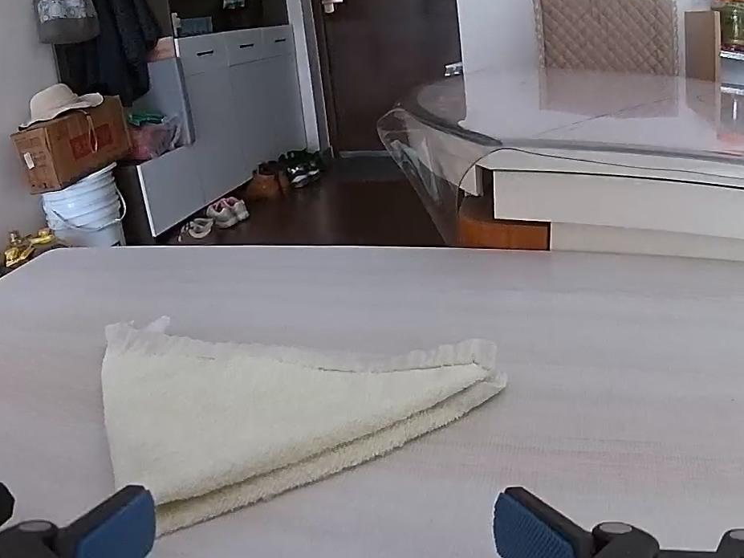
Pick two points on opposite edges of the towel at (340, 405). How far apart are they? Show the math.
Physical span ≈ 20.9 cm
Opposite edges: (106, 432), (503, 388)
Span in the image = √((503 - 106)² + (432 - 388)²) = 399 px
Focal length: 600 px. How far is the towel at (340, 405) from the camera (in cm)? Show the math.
Distance from the camera = focal length · physical span / span in the image = 600 · 20.9 / 399 = 31.4 cm
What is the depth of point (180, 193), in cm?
251.4
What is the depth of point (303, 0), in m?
3.167
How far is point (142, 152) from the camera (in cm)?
227.2
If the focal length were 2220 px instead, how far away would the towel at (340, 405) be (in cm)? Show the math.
Distance from the camera = focal length · physical span / span in the image = 2220 · 20.9 / 399 = 116.3 cm
